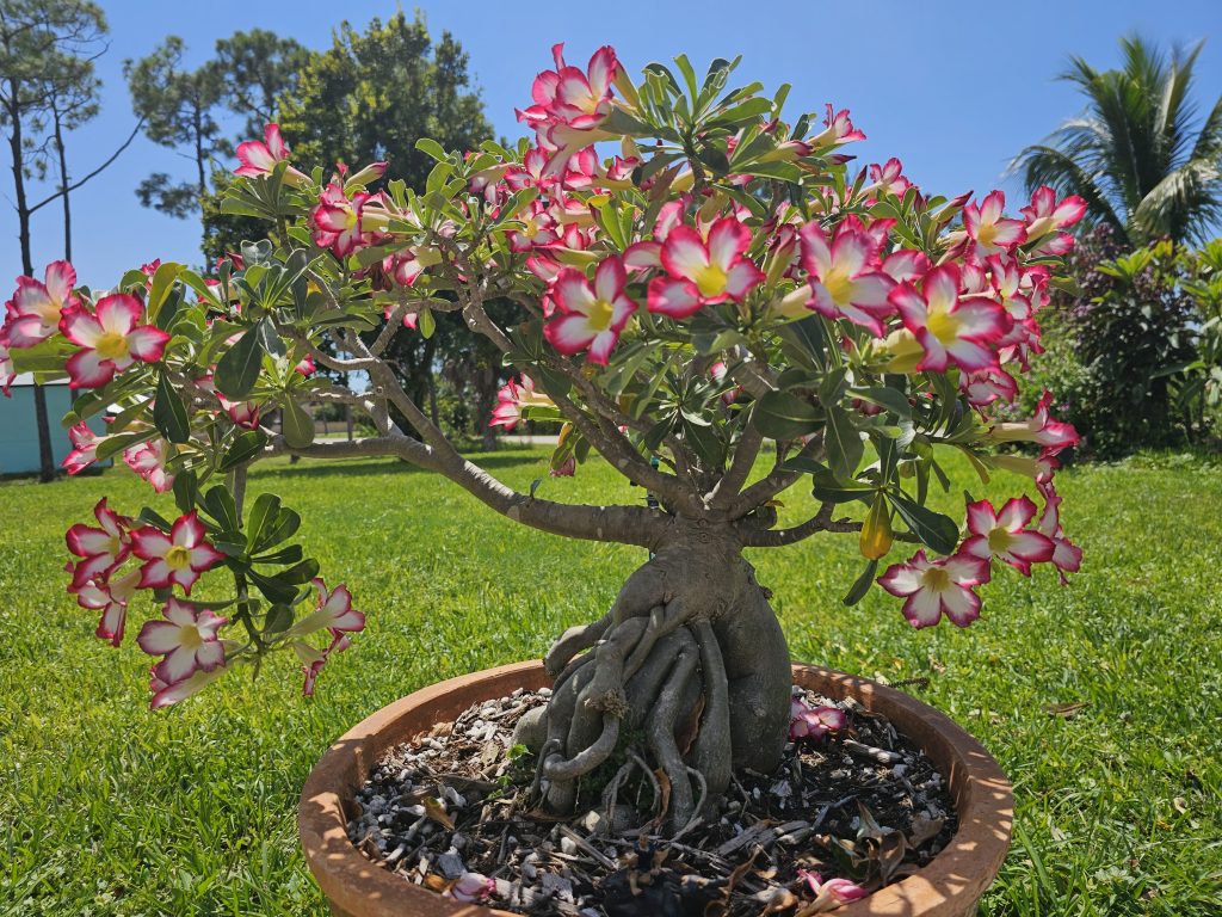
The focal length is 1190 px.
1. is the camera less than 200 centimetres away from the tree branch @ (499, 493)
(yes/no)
yes
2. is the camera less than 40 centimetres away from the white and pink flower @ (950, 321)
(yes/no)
no
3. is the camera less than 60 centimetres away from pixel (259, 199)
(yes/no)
no
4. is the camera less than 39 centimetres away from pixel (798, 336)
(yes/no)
no
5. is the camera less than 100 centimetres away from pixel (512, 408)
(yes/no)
yes
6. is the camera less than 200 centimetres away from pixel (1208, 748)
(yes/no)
yes
